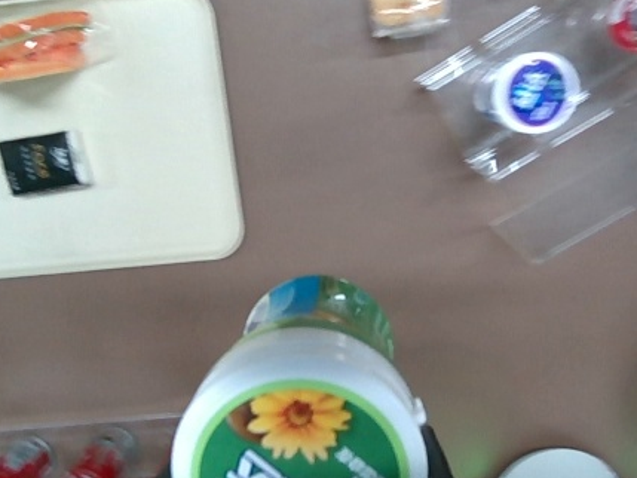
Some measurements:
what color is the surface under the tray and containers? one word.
brown
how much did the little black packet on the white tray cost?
can't tell from the photo
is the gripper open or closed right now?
looks closed around a bottle
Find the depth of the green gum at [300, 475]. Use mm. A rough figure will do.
approximately 117 mm
